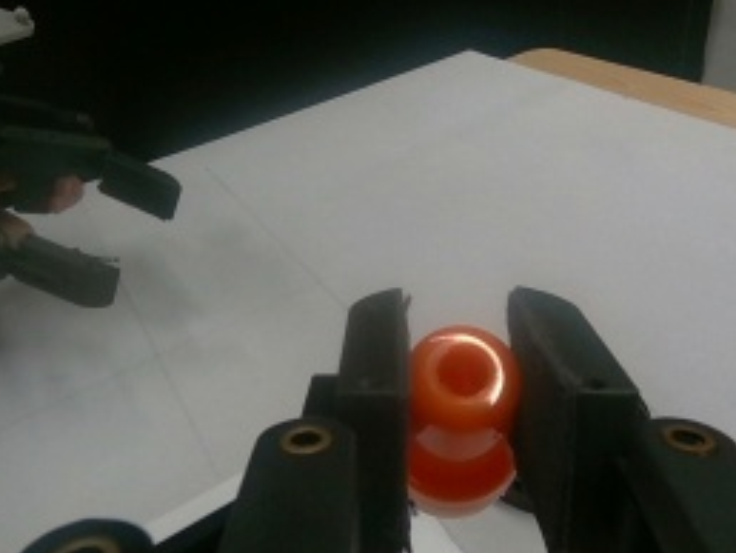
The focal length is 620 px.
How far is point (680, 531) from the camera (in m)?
0.058
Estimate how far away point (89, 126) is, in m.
0.319
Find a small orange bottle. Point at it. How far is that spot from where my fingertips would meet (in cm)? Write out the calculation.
Where the fingertips would meet: at (453, 343), depth ~ 11.2 cm
Small orange bottle: at (466, 383), depth ~ 9.4 cm
Forward = object depth - fingertip depth = 9.4 - 11.2 = -1.8 cm
Right of the fingertips ~ 0.1 cm
Down from the fingertips ~ 0.5 cm
Distance = sqrt(forward**2 + right**2 + down**2) = sqrt((-1.8)**2 + 0.1**2 + 0.5**2) = 1.9 cm
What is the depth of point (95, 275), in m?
0.259
